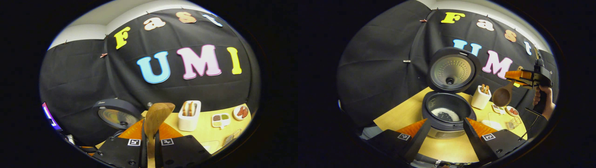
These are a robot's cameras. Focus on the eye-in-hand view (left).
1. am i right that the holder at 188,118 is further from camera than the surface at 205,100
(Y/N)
N
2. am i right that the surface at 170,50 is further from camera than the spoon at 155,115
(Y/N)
Y
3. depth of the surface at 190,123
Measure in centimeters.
34.3
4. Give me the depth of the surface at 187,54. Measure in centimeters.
54.7
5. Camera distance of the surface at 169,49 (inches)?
24.2
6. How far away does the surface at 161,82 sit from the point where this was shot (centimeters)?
74.3
